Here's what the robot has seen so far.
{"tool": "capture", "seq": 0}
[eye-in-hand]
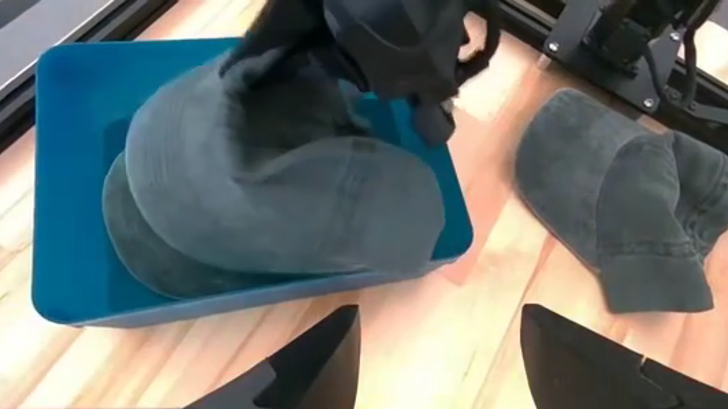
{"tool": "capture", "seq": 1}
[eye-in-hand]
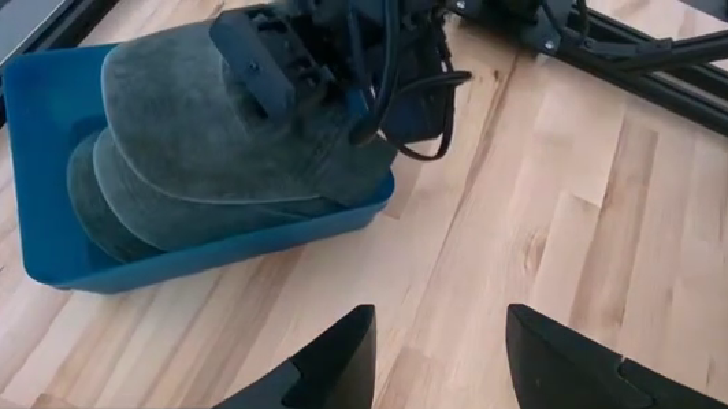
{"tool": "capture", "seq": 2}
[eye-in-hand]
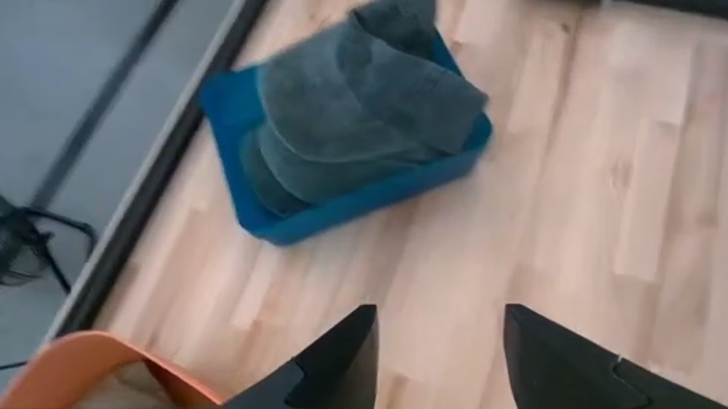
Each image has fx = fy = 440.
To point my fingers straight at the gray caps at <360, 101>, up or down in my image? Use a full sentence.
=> In the wrist camera image, pointing straight at the gray caps at <360, 101> requires the gripper to move up.
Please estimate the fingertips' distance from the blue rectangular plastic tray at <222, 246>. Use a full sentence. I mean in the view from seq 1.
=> Measured from the fingertips, the blue rectangular plastic tray at <222, 246> is 252 mm away.
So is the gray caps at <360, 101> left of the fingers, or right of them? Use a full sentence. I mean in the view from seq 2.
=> The gray caps at <360, 101> are positioned to the gripper's left.
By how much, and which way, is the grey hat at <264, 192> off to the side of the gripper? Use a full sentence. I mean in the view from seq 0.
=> The left/right displacement of the grey hat at <264, 192> relative to the tool tip is 85 mm left.
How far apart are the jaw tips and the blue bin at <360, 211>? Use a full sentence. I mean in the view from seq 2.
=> The distance from the fingertips to the blue bin at <360, 211> is 349 mm.
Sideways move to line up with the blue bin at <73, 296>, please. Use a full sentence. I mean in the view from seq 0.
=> For the fingers to line up with the blue bin at <73, 296>, the hand should shift 210 mm left.
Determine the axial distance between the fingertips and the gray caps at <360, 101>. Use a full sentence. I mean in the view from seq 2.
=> Moving straight along its axis, the tool tip reaches the level of the gray caps at <360, 101> after 321 mm.
